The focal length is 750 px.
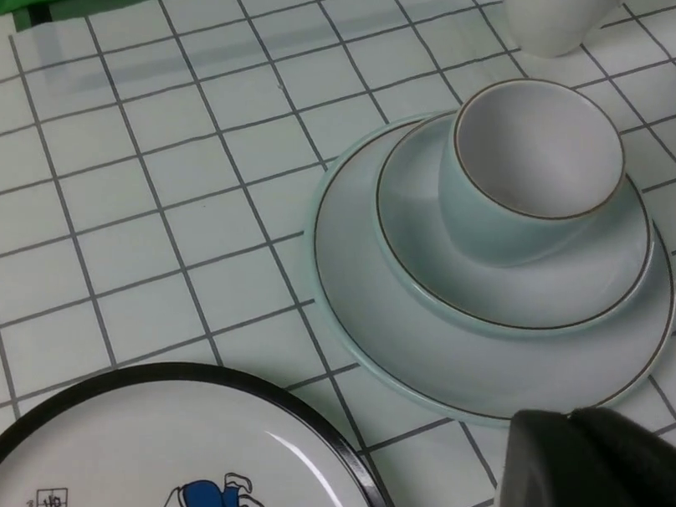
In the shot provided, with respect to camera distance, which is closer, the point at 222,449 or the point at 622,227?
the point at 222,449

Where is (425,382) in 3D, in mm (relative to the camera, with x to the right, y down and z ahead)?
(40, 59, 348)

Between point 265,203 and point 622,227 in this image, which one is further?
point 265,203

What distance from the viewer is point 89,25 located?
46.4 centimetres

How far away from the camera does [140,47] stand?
0.459 m

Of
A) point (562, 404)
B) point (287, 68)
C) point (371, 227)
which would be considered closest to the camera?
point (562, 404)

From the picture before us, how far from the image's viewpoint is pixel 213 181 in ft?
1.356

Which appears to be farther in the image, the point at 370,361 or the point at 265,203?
the point at 265,203

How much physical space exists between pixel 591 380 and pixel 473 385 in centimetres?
5.5

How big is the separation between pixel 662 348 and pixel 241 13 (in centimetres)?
31.3

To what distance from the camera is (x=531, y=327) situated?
0.329 metres

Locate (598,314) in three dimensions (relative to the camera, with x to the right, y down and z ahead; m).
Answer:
(0.112, 0.027, 0.339)

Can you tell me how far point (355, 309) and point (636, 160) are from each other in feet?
0.656

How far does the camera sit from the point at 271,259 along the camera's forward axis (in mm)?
392

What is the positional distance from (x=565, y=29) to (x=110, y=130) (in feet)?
0.887

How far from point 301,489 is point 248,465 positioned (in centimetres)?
2.5

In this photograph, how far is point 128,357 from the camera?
0.355 m

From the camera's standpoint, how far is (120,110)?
0.433m

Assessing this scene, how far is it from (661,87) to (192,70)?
0.287 meters

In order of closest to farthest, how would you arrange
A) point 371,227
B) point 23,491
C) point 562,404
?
point 23,491
point 562,404
point 371,227

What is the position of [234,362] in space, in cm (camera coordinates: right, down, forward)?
(-5.0, 5.3, 35.9)

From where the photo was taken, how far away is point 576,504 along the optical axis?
94mm

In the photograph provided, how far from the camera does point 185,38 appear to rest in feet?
1.534
